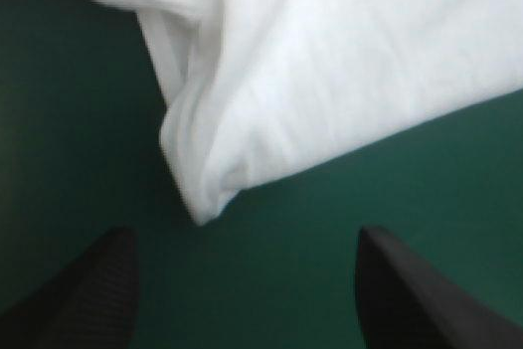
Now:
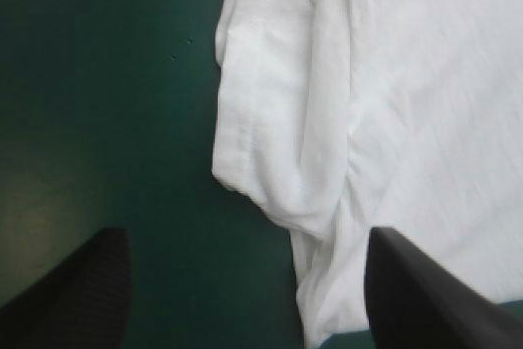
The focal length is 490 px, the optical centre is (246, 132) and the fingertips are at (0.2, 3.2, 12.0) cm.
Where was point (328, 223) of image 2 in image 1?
out of view
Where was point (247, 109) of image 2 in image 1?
out of view
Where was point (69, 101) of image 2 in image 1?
out of view
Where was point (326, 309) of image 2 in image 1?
[221, 152]
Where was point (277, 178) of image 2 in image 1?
out of view
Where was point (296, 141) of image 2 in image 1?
out of view
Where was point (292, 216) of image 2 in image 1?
out of view
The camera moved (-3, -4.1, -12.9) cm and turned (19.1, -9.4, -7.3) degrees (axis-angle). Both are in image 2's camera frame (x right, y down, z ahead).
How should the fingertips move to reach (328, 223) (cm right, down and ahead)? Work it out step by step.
Match in image 1: out of view, so can't triangulate
Depth by eye ≈ 26.6 cm
Right of the camera = (x − centre x) × depth ÷ focal length = (328 − 246) × 26.6 ÷ 490 = 4.5 cm
Down from the camera = (y − centre y) × depth ÷ focal length = (223 − 132) × 26.6 ÷ 490 = 4.9 cm
From the fingertips = (right, down, depth) − fingertips = (4.5, 4.9, 26.6) − (0.2, 3.2, 12.0) = (4.3, 1.7, 14.6) cm
Between the fingers? no
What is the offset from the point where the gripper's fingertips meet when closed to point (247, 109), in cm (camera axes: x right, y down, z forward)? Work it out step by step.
Match in image 1: out of view, so can't triangulate
Depth by eye ≈ 26.6 cm
Right of the camera = (x − centre x) × depth ÷ focal length = (247 − 246) × 26.6 ÷ 490 = 0.1 cm
Down from the camera = (y − centre y) × depth ÷ focal length = (109 − 132) × 26.6 ÷ 490 = -1.2 cm
From the fingertips = (right, down, depth) − fingertips = (0.1, -1.2, 26.6) − (0.2, 3.2, 12.0) = (-0.1, -4.4, 14.6) cm
Between the fingers? no
